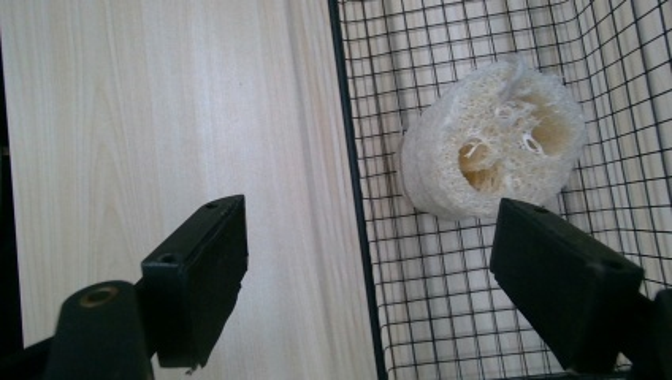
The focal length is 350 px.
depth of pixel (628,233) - 8.0 in
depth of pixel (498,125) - 5.2 in
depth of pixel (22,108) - 9.6 in
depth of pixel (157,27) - 9.4 in
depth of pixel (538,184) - 5.4 in
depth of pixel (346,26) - 8.9 in
